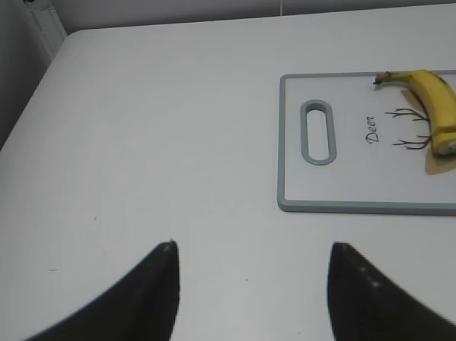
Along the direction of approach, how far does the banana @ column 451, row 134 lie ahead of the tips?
About 292 mm, forward only.
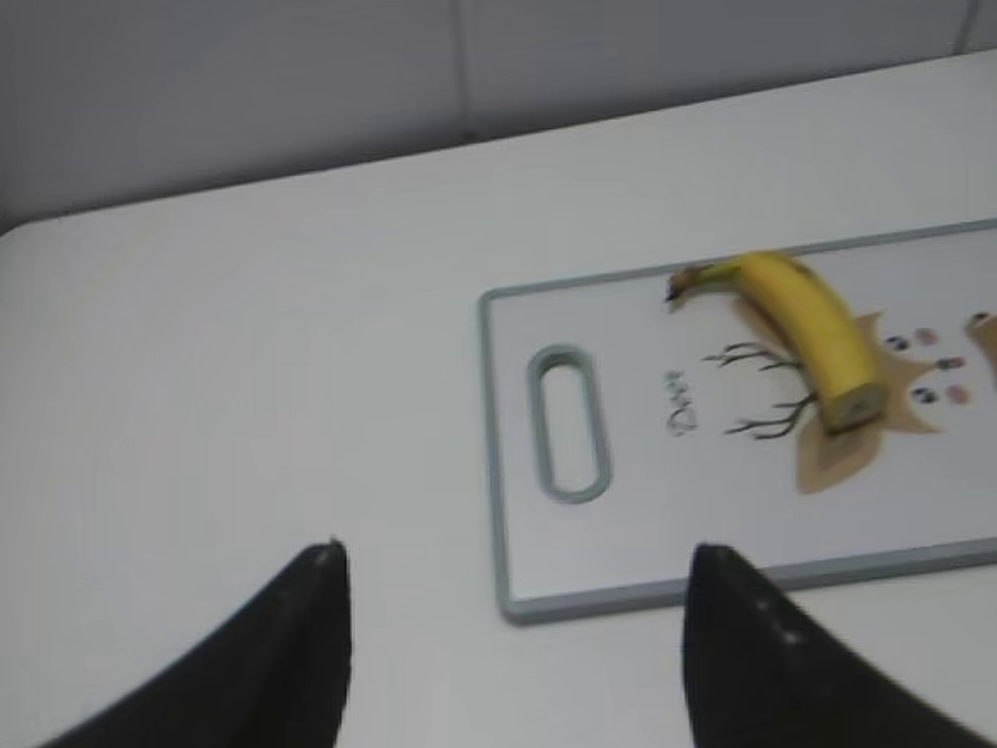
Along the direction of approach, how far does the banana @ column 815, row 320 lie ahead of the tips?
About 350 mm, forward only.
